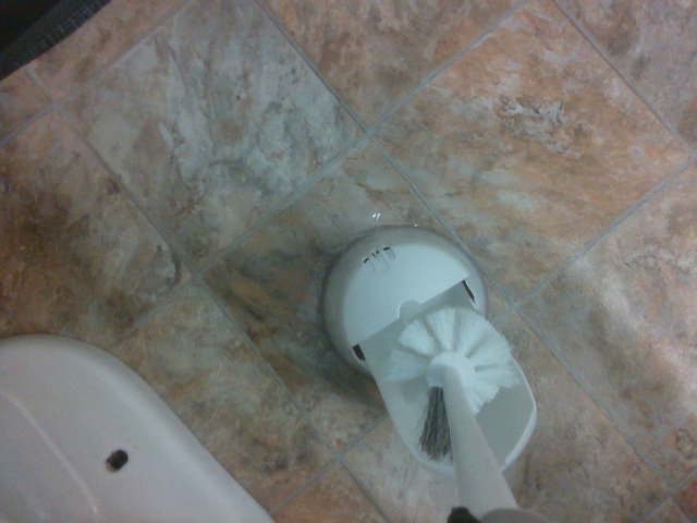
<question>So how far away from us is the spot at x=350, y=366 in this picture in inches?</question>
<answer>22.1 in.</answer>
<question>Has the spot at x=100, y=372 got more than 11 in of space between it and the camera?</question>
<answer>Yes.</answer>
<question>Between the spot at x=503, y=276 and the spot at x=304, y=429, how far is it in inches?</question>
<answer>8.3 in.</answer>
<question>Need depth of the spot at x=550, y=252 from the camera. (Unit: inches)</question>
<answer>21.8 in.</answer>
<question>is the camera less than 9.9 in away from the spot at x=391, y=141</question>
<answer>No.</answer>
<question>What's the distance to the spot at x=569, y=77 from the camera position in inches?</question>
<answer>22.1 in.</answer>
<question>distance camera the spot at x=304, y=429
(Unit: inches)</question>
<answer>22.0 in.</answer>
